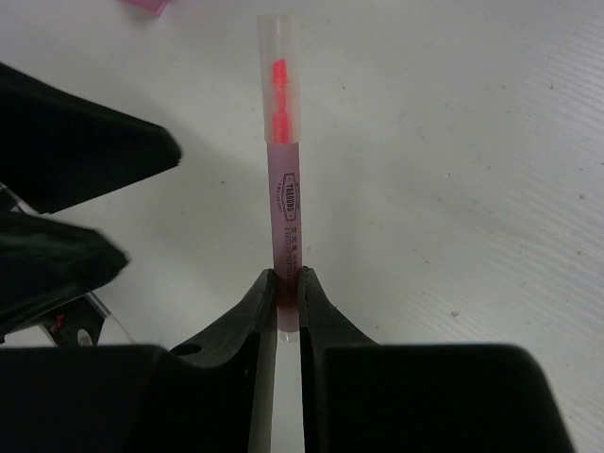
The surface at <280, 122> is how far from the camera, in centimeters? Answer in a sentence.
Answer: From the viewpoint of this photo, the surface at <280, 122> is 13 centimeters away.
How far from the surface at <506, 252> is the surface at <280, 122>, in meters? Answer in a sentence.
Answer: Going straight from the surface at <280, 122> to the surface at <506, 252> covers 0.15 meters.
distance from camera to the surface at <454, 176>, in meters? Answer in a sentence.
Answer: The range from the camera to the surface at <454, 176> is 0.21 meters.
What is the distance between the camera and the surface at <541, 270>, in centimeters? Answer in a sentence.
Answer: The camera sees the surface at <541, 270> at a depth of 19 centimeters.
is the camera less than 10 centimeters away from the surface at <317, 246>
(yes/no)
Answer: no
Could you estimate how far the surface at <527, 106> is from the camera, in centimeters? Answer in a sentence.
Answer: Seen from the camera, the surface at <527, 106> lies at a depth of 19 centimeters.
